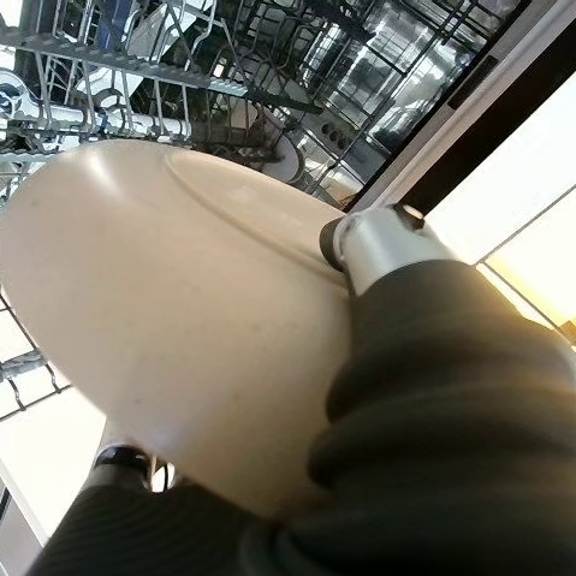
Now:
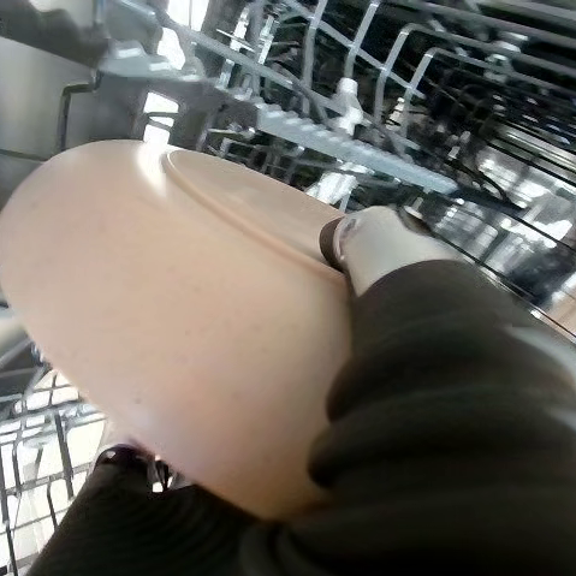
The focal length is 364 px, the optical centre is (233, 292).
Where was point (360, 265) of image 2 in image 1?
on the gripper
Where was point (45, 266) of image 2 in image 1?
moved
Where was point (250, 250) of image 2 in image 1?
moved
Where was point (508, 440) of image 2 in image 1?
on the gripper
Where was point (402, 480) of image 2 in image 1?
on the gripper
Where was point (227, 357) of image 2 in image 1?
moved
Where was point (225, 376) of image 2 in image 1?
moved
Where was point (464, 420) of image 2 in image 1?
on the gripper
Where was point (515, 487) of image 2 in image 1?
on the gripper
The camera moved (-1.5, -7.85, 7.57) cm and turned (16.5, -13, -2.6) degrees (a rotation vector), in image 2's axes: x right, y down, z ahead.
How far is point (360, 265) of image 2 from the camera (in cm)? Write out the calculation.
Match in image 1: it moves with the camera, so can't triangulate
Depth by eye ≈ 8.3 cm
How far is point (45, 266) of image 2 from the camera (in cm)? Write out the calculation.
Match in image 1: it moved, so can't triangulate
Depth by eye ≈ 9.3 cm
